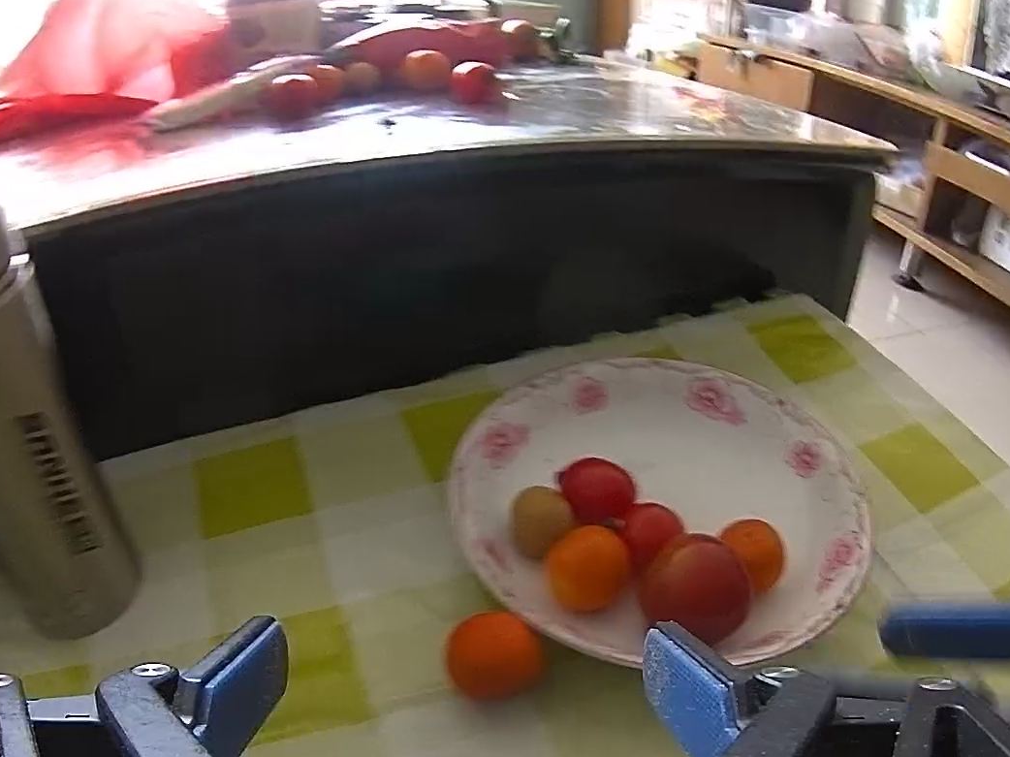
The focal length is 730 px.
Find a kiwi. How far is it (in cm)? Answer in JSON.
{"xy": [538, 520], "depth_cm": 29.2}
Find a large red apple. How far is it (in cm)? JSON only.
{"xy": [696, 588], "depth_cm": 24.8}
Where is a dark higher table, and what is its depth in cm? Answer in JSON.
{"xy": [473, 142], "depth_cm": 32.4}
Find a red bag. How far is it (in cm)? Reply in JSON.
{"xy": [105, 46], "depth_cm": 46.5}
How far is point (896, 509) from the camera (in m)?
0.323
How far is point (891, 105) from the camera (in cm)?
130.9
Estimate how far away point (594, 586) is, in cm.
27.0
